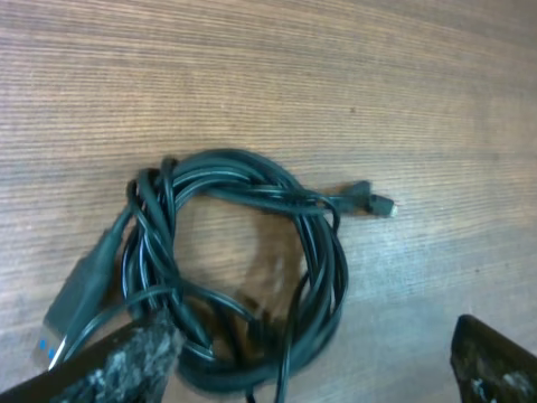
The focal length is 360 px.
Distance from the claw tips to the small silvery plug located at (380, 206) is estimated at 10.5 centimetres.
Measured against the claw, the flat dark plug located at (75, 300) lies left.
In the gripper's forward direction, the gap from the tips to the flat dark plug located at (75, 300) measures 2.2 centimetres.
